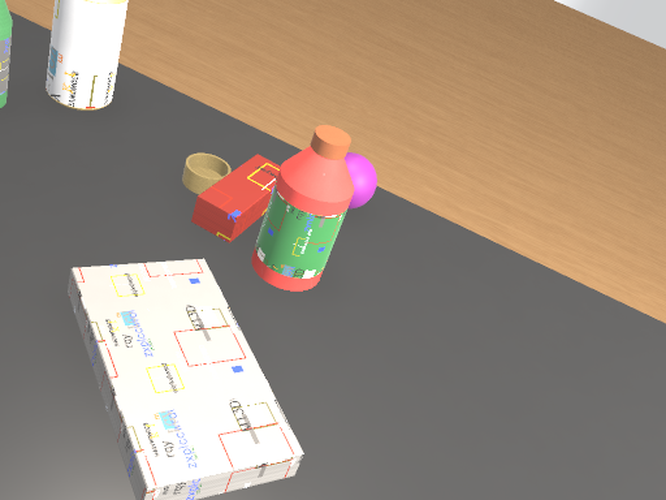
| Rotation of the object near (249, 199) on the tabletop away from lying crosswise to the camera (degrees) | 65 |
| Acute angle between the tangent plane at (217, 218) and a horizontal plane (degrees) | 90 |
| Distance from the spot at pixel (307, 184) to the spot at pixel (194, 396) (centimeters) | 19.3 |
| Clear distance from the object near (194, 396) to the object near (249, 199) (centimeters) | 6.3 |
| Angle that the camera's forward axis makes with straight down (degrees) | 55 |
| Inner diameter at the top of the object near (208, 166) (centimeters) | 3.9 |
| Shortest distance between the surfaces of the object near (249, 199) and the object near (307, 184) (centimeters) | 2.2 |
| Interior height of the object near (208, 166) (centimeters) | 1.5 |
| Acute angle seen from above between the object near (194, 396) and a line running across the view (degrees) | 63 |
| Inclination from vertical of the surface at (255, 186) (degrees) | 90 |
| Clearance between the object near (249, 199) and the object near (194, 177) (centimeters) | 0.4 |
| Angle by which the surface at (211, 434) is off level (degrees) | 0 |
